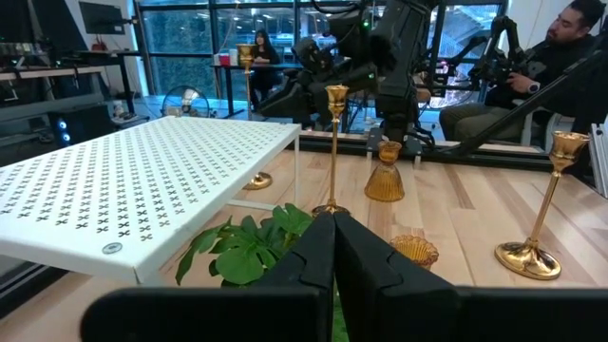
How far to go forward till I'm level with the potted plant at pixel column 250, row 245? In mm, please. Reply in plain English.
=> The forward distance from the fingertips along the gripper's axis to the potted plant at pixel column 250, row 245 is 73 millimeters.
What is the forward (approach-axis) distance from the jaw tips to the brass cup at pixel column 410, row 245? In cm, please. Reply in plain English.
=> Measured along the approach axis, the fingertips are short of the brass cup at pixel column 410, row 245 by 12.4 centimeters.
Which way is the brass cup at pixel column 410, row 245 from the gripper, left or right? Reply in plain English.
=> Relative to the gripper, the brass cup at pixel column 410, row 245 is on the right.
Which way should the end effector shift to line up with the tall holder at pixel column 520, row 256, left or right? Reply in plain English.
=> To reach the tall holder at pixel column 520, row 256, the hand has to go right.
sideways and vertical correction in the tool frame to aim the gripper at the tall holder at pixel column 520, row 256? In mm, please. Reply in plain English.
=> Aligning the claw with the tall holder at pixel column 520, row 256 in the gripper's own frame takes 249 millimeters to the right and 165 millimeters down.
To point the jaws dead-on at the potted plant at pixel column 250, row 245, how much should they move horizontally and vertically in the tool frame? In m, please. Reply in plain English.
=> To center the potted plant at pixel column 250, row 245 on the tool axis, the gripper moves 0.046 meters to the left and 0.055 meters down.
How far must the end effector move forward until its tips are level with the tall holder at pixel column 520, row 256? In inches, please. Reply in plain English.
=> The gripper's remaining advance to be level with the tall holder at pixel column 520, row 256 is 8.6 inches.
